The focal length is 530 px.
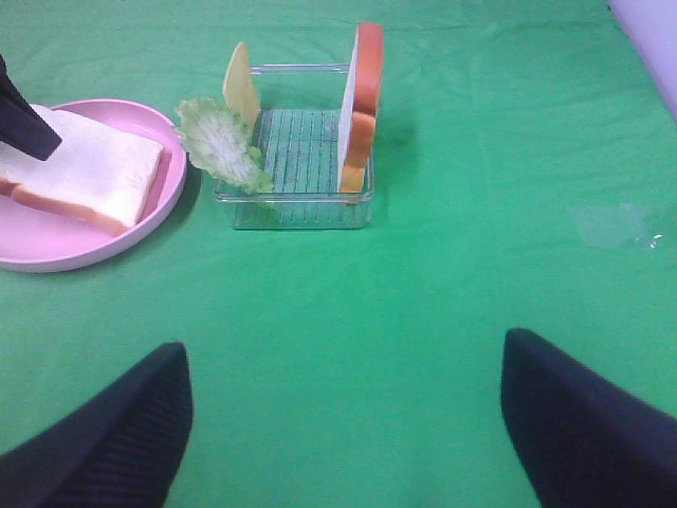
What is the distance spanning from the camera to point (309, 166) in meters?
0.511

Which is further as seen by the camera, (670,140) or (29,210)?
(670,140)

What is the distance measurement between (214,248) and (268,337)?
10.1 cm

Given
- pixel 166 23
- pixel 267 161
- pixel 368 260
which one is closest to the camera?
pixel 368 260

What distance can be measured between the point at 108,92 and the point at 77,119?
4.45 inches

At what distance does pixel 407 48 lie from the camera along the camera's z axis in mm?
641

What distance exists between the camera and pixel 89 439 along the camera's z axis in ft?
0.257

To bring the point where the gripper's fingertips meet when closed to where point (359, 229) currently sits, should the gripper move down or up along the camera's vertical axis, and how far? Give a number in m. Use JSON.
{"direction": "up", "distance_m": 0.036}

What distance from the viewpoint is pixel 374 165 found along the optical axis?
1.675 feet

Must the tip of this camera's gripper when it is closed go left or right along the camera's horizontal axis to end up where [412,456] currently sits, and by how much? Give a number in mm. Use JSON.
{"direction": "right", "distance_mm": 46}

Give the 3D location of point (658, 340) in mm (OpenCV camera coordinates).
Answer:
(230, 76, 384)

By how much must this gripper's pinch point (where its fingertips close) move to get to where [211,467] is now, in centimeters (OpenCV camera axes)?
(-8.1, 11.5, 21.5)

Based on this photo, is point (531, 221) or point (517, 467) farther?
point (531, 221)

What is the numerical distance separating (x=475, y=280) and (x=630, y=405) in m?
0.341

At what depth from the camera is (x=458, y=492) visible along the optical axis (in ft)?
1.057

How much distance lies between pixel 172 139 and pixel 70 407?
258 millimetres

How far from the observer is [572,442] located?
9.0 cm

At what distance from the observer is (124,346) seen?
1.285ft

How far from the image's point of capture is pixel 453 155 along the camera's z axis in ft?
1.695

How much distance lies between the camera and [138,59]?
640 mm

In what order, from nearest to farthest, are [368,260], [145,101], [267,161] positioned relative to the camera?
[368,260], [267,161], [145,101]

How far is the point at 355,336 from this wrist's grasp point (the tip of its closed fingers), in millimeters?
275

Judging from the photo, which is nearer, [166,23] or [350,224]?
[350,224]

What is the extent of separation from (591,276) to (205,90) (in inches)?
17.23

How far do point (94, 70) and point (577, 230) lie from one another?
0.553 m

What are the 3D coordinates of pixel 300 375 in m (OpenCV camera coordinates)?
(-0.027, 0.099, 0.373)

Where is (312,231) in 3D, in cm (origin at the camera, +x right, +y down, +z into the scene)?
(-2.3, -0.3, 45.9)
